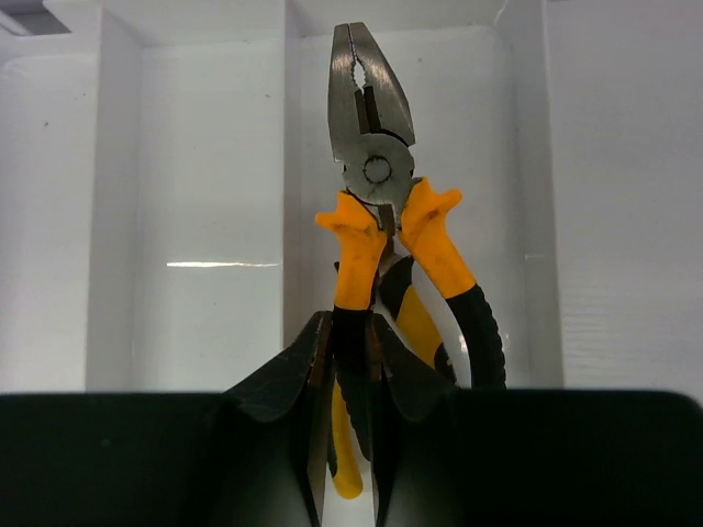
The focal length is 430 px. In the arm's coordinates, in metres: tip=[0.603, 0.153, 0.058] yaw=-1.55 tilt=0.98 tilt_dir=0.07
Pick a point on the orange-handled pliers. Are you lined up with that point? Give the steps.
Orange-handled pliers: at (385, 202)
Going straight down, the gripper lands at: (347, 322)
Error right in the picture ≈ 0.014 m
Error up in the picture ≈ 0.036 m
Picture right, in the arm's axes = (cos(yaw), sin(yaw)) = (cos(-1.55), sin(-1.55)) = (0.021, -1.000)
Picture up, in the arm's axes = (-sin(yaw), cos(yaw)) = (1.000, 0.021)
Move = error right * picture right + error up * picture up = 0.014 * (0.021, -1.000) + 0.036 * (1.000, 0.021) = (0.036, -0.013) m
New position = tip + move = (0.603, 0.153) + (0.036, -0.013) = (0.639, 0.140) m
Length of the move = sqrt(0.036^2 + (-0.013)^2) = 0.038 m
Lined up (within 0.02 m)? 0.038 >= 0.02, so no
